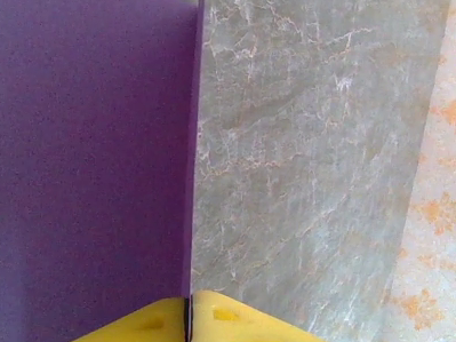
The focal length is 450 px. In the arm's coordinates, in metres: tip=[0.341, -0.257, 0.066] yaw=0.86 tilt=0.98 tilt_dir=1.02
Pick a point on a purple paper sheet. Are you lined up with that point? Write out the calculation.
Purple paper sheet: at (39, 185)
Going straight down, the gripper lands at: (56, 253)
Error right in the image ≈ -0.001 m
Error up in the image ≈ 0.020 m
Image right, in the arm's axes = (cos(yaw), sin(yaw)) = (cos(0.86), sin(0.86)) = (0.652, 0.758)
Image up, in the arm's axes = (-sin(yaw), cos(yaw)) = (-0.758, 0.652)
Move = error right × image right + error up × image up = -0.001 × (0.652, 0.758) + 0.020 × (-0.758, 0.652) = (-0.016, 0.012) m
Target = tip + move = (0.341, -0.257) + (-0.016, 0.012) = (0.325, -0.245) m
Distance to move = √((-0.016)² + 0.012²) = 0.02000 m
Lined up (within 0.02 m)? 0.02000 ≥ 0.02, so no
